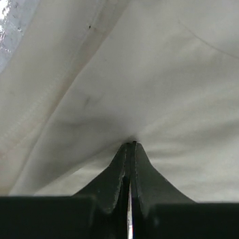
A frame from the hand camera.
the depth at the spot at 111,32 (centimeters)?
The depth is 12.1 centimeters.
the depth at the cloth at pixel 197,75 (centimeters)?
The depth is 13.9 centimeters.
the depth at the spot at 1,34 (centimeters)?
The depth is 11.3 centimeters.
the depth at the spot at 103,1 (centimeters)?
The depth is 11.4 centimeters.
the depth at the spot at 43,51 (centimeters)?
The depth is 12.0 centimeters.
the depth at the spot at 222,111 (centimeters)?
The depth is 15.1 centimeters.
